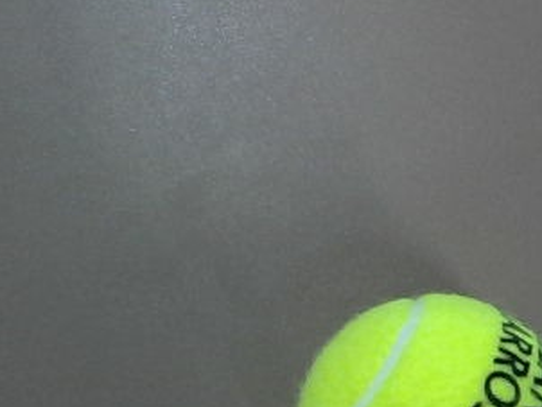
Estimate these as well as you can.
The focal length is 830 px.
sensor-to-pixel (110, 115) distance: 24.8 cm
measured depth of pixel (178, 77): 25.2 cm
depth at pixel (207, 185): 24.5 cm
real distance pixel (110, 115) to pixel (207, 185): 3.6 cm
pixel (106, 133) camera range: 24.7 cm
